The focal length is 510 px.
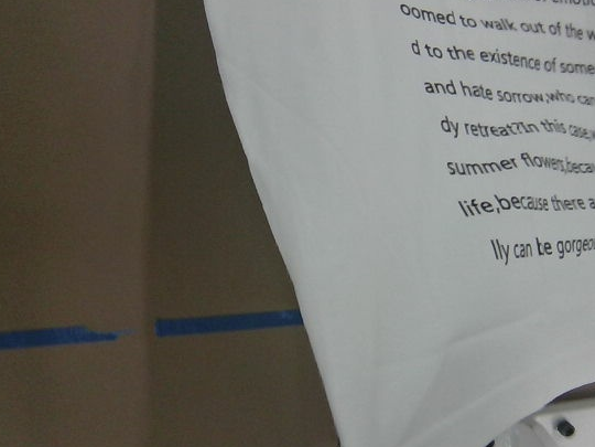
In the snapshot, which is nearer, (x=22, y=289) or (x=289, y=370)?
(x=22, y=289)

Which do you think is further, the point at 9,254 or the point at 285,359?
the point at 285,359

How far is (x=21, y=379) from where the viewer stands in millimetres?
305

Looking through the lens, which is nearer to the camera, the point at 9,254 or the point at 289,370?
the point at 9,254

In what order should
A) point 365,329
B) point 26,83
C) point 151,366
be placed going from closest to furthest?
point 365,329 < point 26,83 < point 151,366

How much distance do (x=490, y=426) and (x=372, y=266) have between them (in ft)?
0.321

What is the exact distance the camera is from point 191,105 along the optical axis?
30.8 cm

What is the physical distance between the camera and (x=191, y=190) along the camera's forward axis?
31.2 cm

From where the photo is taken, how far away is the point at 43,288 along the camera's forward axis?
30.2cm

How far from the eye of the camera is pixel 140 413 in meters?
0.320

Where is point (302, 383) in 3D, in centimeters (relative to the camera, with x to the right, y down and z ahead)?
(0.3, 10.5, 33.8)

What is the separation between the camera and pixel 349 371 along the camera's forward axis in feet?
0.657

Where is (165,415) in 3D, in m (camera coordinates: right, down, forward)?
(-0.082, 0.120, 0.323)

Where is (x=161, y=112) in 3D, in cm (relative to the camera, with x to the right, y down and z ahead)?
(-8.0, -6.5, 30.5)

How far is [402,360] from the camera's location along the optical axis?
217mm

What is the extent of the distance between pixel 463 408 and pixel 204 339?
0.532 ft

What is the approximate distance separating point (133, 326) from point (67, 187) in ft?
0.296

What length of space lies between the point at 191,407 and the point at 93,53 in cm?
22.0

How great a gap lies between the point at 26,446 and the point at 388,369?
23.3 centimetres

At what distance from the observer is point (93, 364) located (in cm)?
31.2

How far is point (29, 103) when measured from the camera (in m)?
0.292

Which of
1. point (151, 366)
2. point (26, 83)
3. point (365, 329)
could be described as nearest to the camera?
point (365, 329)
